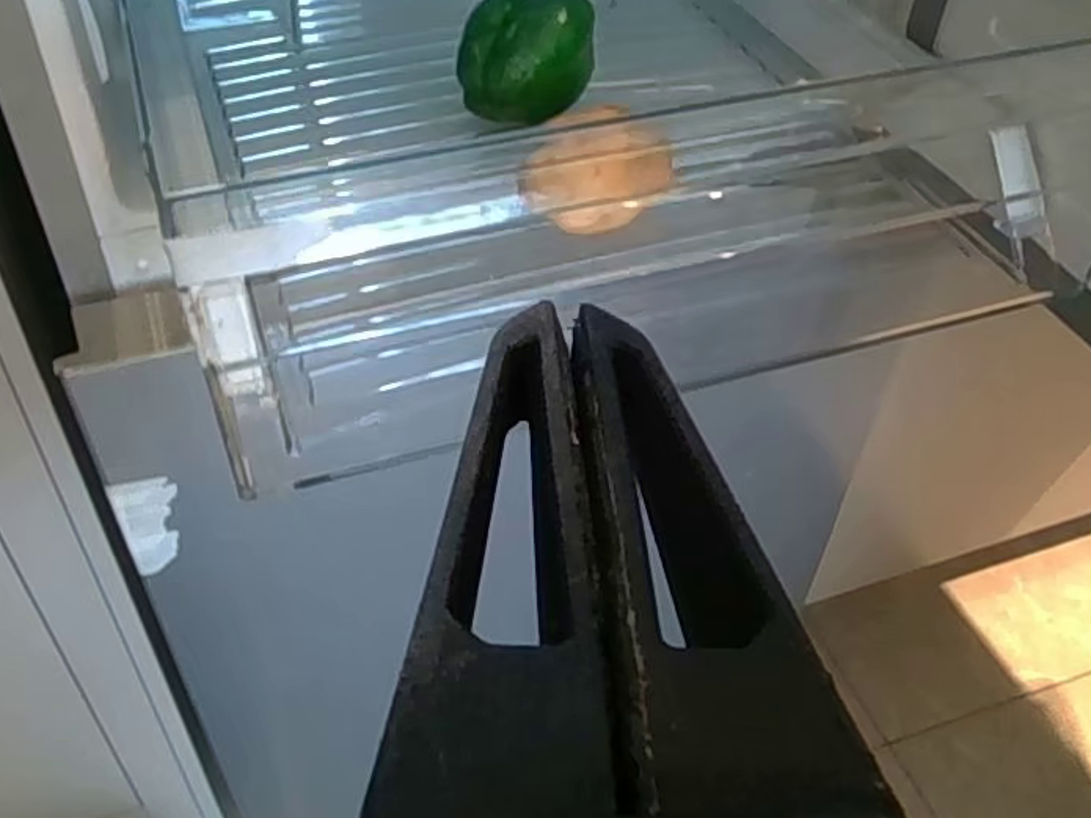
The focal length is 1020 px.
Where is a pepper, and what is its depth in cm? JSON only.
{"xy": [528, 49], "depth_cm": 58.7}
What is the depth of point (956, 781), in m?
1.156
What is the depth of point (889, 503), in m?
1.099
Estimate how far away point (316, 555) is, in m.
0.732
